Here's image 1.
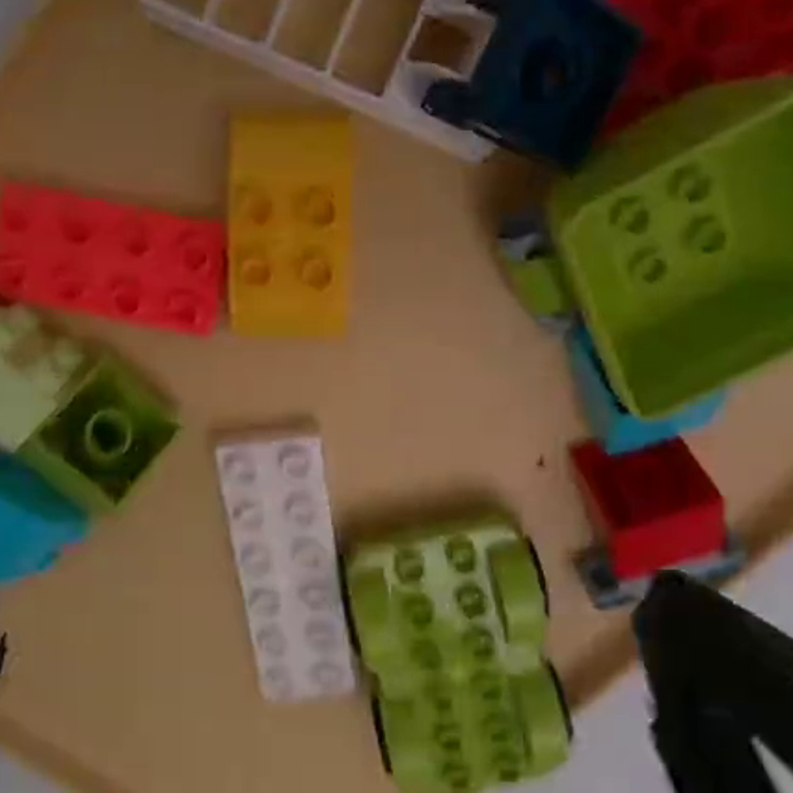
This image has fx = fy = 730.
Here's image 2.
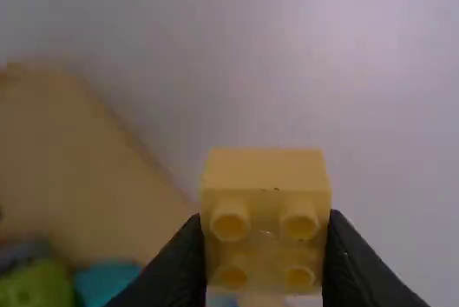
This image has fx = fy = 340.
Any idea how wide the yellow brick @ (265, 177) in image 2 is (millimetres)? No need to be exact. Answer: The real-world width of the yellow brick @ (265, 177) in image 2 is close to 31 mm.
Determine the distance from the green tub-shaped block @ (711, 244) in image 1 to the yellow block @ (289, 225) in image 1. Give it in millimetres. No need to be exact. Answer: The 3D distance between the green tub-shaped block @ (711, 244) in image 1 and the yellow block @ (289, 225) in image 1 comes to 105 mm.
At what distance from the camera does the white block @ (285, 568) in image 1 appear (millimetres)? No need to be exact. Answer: Relative to the camera, the white block @ (285, 568) in image 1 sits at a depth of 236 mm.
